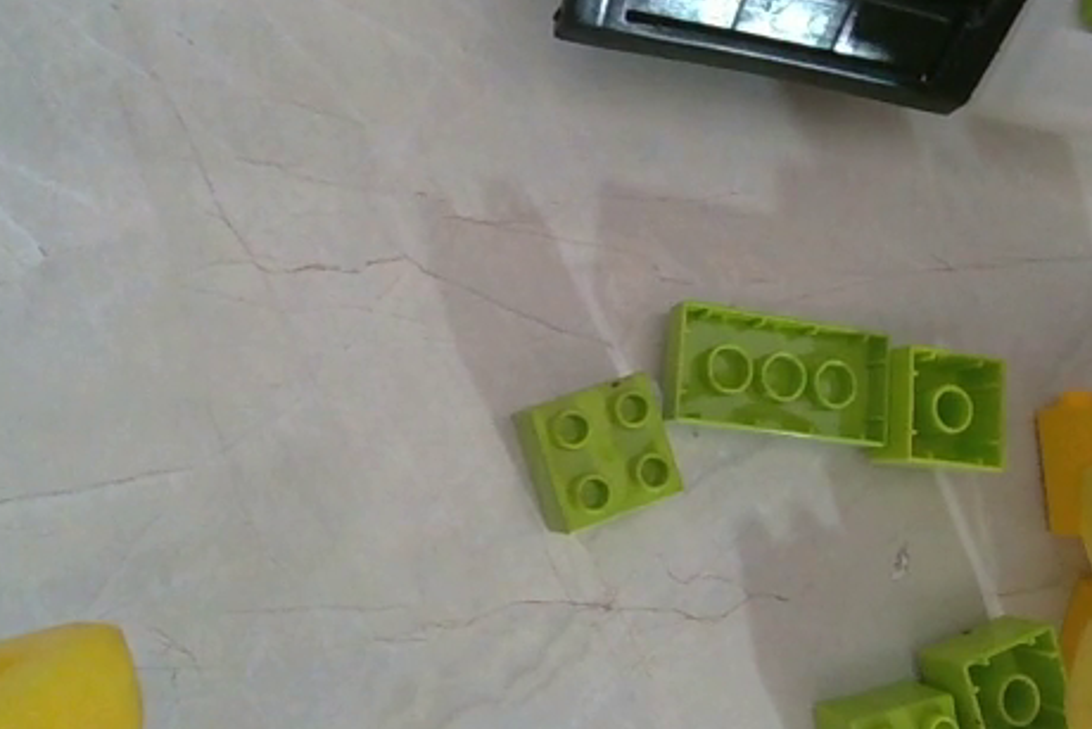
Question: Reading the scene right to left like a line of text, which comes first, the long green brick near (779, 373) or the green square brick near (601, 449)?
Answer: The long green brick.

Question: After rotating the image 360 degrees, is the green square brick near (601, 449) on the right or left of the long green brick near (779, 373)?
Answer: Left.

